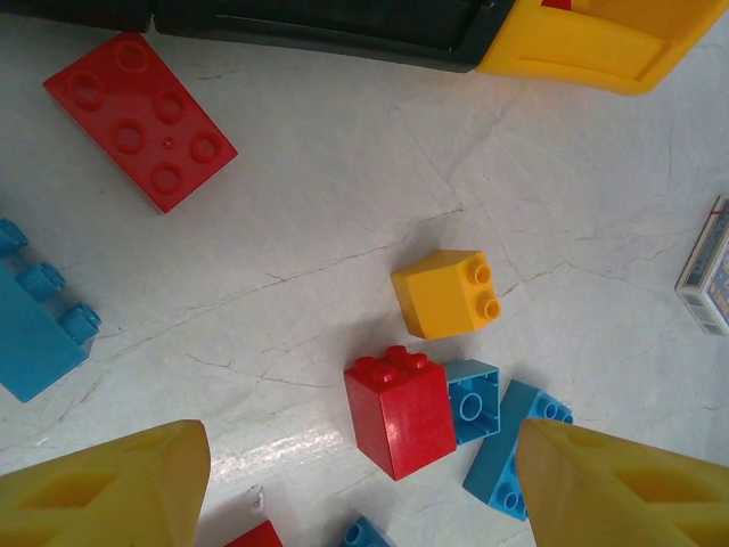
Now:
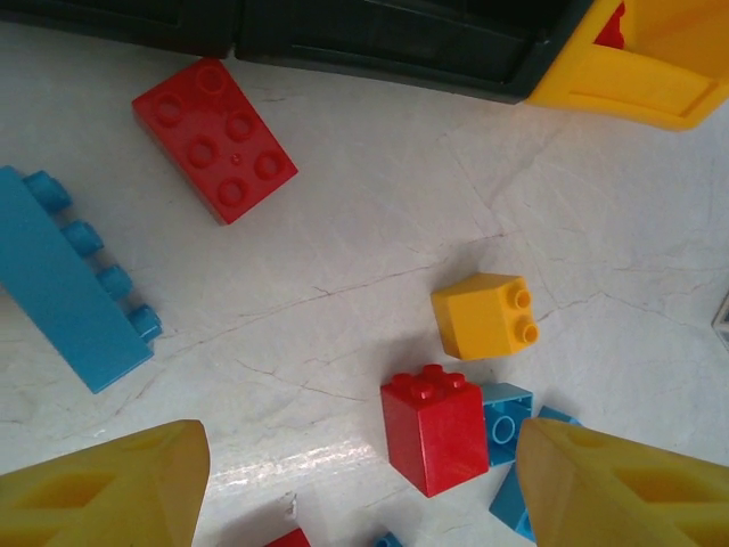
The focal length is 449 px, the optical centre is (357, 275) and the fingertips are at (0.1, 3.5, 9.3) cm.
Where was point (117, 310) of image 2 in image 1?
[44, 313]
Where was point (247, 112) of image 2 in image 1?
[176, 91]
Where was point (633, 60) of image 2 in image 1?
[584, 23]
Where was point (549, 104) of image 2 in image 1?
[502, 71]
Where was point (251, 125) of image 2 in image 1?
[181, 105]
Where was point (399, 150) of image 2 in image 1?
[349, 127]
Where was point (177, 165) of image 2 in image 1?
[103, 152]
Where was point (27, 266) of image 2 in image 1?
out of view
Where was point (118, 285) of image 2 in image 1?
[43, 286]
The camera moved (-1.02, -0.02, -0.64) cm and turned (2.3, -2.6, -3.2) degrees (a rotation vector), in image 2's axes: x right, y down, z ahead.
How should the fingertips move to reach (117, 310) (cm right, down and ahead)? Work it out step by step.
Match in image 1: (44, 313)
Lens distortion: small
Corrected for the turn = (44, 313) rotated by (-2.3, 2.6, 3.2) degrees = (70, 313)
Shift in x = 70 - 117 = -47 px
Pixels from centre = 70 - 357 = -287 px
Depth = (focal length * move right - pixels from centre * move ahead) / shift = (449 * (-1.02) - (-287) * (-0.64)) / (-47) = (-457.98 - 183.68) / (-47) = -641.66 / (-47) = 13.7 cm
Right of the camera = (x - centre x) * depth / focal length = (117 - 357) * 13.7 / 449 = -7.3 cm
Down from the camera = (y - centre y) * depth / focal length = (310 - 275) * 13.7 / 449 = 1.1 cm
Offset = (right, down, depth) - fingertips = (-7.3, 1.1, 13.7) - (0.1, 3.5, 9.3) = (-7.4, -2.4, 4.4) cm
If I closed now, would that point be between the fingertips? no
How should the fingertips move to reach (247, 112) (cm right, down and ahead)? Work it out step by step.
Match in image 1: (176, 91)
Lens distortion: small
Corrected for the turn = (176, 91) rotated by (-2.3, 2.6, 3.2) degrees = (212, 106)
Shift in x = 212 - 247 = -35 px
Pixels from centre = 212 - 357 = -145 px
Depth = (focal length * move right - pixels from centre * move ahead) / shift = (449 * (-1.02) - (-145) * (-0.64)) / (-35) = (-457.98 - 92.8) / (-35) = -550.78 / (-35) = 15.7 cm
Right of the camera = (x - centre x) * depth / focal length = (247 - 357) * 15.7 / 449 = -3.8 cm
Down from the camera = (y - centre y) * depth / focal length = (112 - 275) * 15.7 / 449 = -5.7 cm
Offset = (right, down, depth) - fingertips = (-3.8, -5.7, 15.7) - (0.1, 3.5, 9.3) = (-3.9, -9.2, 6.4) cm
If I closed now, would that point be between the fingertips? no
